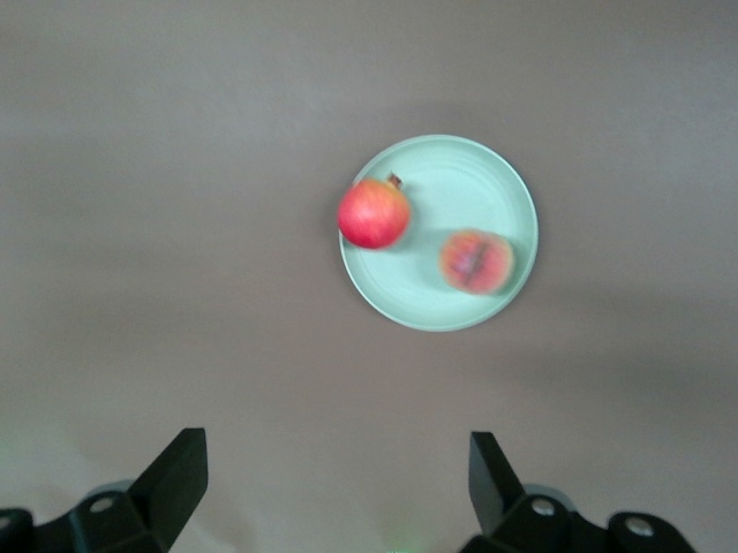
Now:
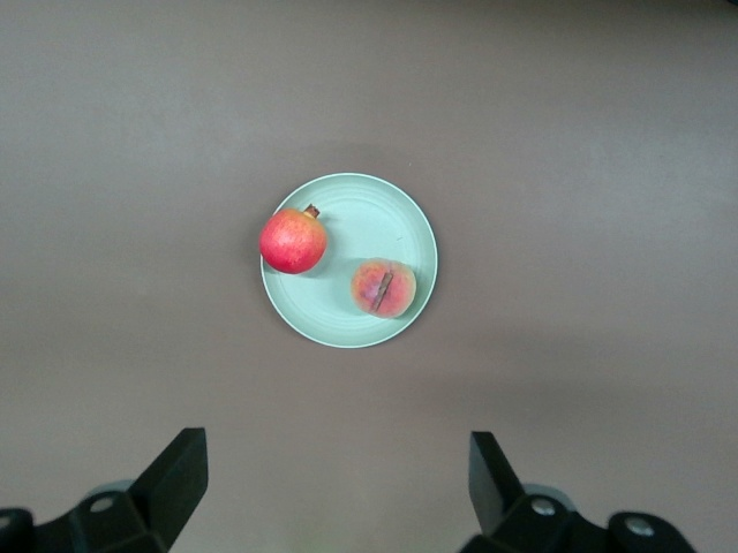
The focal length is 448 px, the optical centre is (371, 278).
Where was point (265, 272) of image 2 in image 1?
[345, 249]
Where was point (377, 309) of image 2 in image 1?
[469, 285]
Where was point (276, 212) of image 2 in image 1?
[355, 184]
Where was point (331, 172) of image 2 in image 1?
[413, 135]
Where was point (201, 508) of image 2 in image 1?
[290, 488]
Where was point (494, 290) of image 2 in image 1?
[606, 262]
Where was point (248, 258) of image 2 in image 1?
[327, 235]
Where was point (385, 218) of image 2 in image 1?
[475, 183]
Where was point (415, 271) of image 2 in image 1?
[511, 241]
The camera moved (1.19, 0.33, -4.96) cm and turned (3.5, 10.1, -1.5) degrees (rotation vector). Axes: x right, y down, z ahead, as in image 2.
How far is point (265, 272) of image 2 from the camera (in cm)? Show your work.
In image 1: (345, 249)
Lens distortion: small
With the camera's turn undone = (345, 249) rotated by (-3.5, -10.1, 1.5) degrees = (265, 274)
Shift in y = 274 - 272 = 2 px, too small to triangulate
Depth by eye ≈ 58.3 cm
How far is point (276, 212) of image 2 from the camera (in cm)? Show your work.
In image 1: (355, 184)
Lens distortion: small
With the camera's turn undone = (355, 184) rotated by (-3.5, -10.1, 1.5) degrees = (277, 209)
Shift in y = 209 - 212 = -3 px, too small to triangulate
Depth by eye ≈ 57.4 cm
